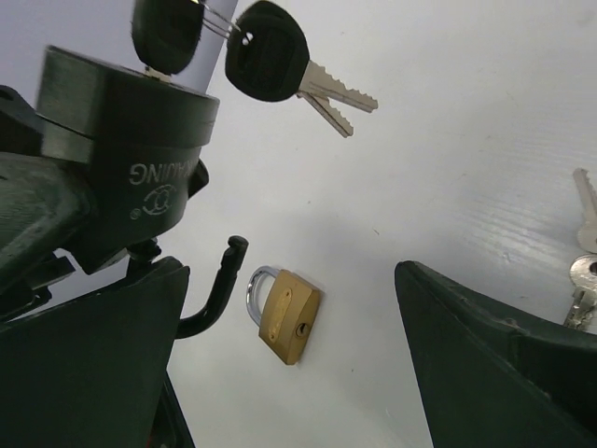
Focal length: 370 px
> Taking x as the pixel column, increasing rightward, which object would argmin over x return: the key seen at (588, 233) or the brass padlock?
the brass padlock
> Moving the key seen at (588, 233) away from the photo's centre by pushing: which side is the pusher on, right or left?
left
